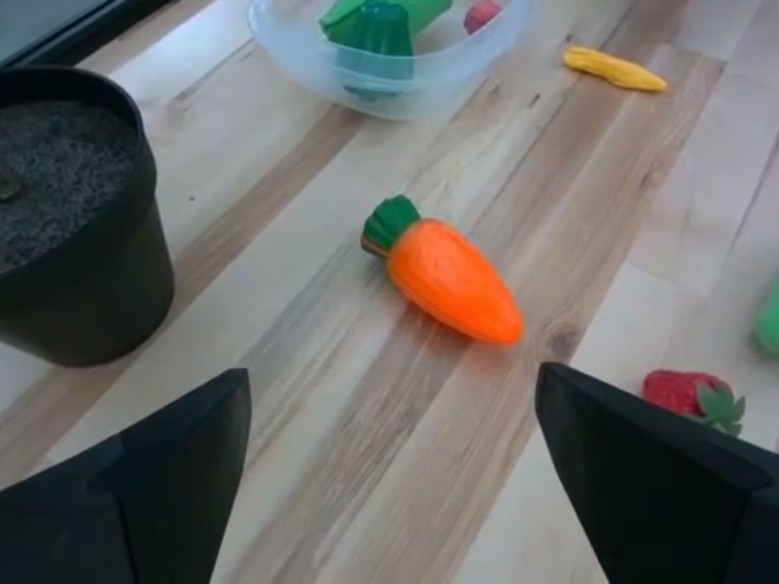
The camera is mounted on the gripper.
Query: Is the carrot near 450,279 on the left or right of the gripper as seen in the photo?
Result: Right.
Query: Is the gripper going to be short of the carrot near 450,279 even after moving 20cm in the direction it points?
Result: No.
